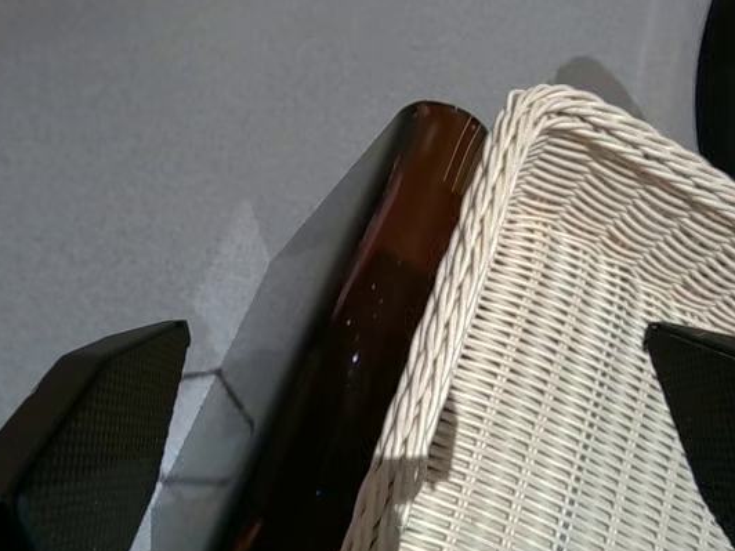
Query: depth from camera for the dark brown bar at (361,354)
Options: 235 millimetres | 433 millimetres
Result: 235 millimetres
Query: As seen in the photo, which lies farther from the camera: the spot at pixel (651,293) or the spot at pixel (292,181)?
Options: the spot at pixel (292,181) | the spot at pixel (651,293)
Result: the spot at pixel (292,181)
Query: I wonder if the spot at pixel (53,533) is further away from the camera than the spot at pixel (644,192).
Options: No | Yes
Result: No
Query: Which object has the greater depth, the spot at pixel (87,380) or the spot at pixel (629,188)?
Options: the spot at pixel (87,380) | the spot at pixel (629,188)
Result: the spot at pixel (629,188)
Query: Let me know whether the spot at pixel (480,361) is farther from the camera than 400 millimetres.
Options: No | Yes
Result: No
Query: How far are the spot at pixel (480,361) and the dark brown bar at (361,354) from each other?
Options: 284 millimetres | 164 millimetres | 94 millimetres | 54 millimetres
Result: 54 millimetres
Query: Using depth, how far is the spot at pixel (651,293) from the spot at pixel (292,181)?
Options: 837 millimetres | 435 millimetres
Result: 435 millimetres
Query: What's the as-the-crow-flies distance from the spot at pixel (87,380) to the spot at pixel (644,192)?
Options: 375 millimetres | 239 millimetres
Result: 239 millimetres
